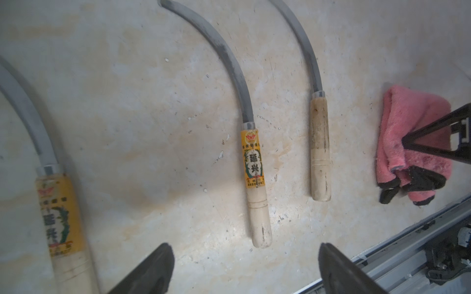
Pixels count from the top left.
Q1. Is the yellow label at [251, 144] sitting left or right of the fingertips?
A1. right

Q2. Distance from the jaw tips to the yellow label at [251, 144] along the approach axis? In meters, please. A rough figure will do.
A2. ~0.11 m

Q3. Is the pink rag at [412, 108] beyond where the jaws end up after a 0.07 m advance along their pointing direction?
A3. yes

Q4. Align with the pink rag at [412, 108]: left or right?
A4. right

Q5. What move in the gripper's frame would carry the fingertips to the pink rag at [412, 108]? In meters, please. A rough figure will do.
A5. right: 0.25 m / up: 0.04 m / forward: 0.18 m

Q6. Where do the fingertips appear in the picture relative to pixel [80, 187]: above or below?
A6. below

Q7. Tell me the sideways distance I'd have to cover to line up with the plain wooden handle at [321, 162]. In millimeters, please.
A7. right: 102 mm

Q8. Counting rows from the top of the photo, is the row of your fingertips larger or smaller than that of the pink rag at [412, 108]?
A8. larger

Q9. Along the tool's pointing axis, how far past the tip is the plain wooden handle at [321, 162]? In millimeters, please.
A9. ~120 mm

